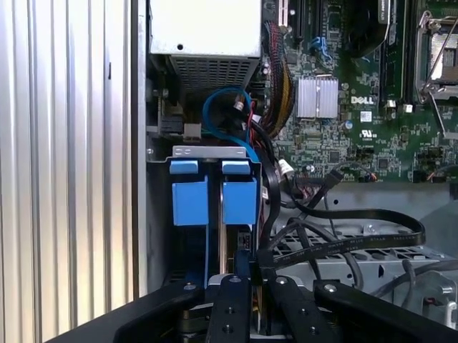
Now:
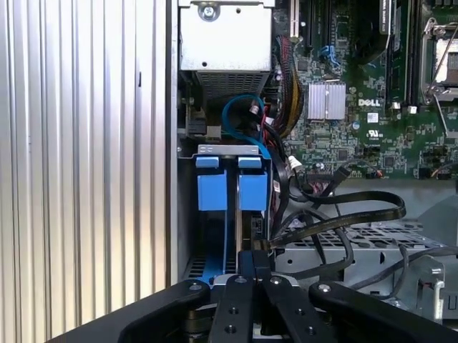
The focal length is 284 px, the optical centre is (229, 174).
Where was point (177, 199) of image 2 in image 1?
[146, 212]
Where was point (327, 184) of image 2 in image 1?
[318, 188]
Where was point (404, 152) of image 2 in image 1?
[398, 154]
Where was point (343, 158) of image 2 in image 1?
[335, 160]
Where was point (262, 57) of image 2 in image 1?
[252, 39]
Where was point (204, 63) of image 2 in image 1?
[179, 46]
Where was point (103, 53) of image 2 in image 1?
[66, 39]
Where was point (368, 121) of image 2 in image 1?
[361, 120]
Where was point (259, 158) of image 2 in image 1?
[247, 163]
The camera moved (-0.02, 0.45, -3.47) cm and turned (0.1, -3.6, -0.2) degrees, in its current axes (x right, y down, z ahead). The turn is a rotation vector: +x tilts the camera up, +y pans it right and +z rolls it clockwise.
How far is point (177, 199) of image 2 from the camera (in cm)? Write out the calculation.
Same point in image 1: (146, 212)
Lens distortion: small
With the camera's turn undone = (146, 212) rotated by (-0.1, 3.6, 0.2) degrees = (165, 212)
Shift in y = 212 - 199 = 13 px
Pixels from centre = 212 - 174 = 38 px
Depth = (focal length * move down - pixels from centre * move ahead) / shift = (284 * 0.45 - 38 * (-3.47)) / 13 = (127.8 - (-131.86)) / 13 = 259.66 / 13 = 20.0 cm
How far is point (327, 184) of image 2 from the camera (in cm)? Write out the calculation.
Same point in image 1: (318, 188)
Lens distortion: small
With the camera's turn undone = (318, 188) rotated by (-0.1, 3.6, 0.2) degrees = (338, 189)
Shift in x = 338 - 327 = 11 px
Pixels from centre = 338 - 229 = 109 px
Depth = (focal length * move right - pixels from centre * move ahead) / shift = (284 * (-0.02) - 109 * (-3.47)) / 11 = (-5.68 - (-378.23)) / 11 = 372.55 / 11 = 33.9 cm
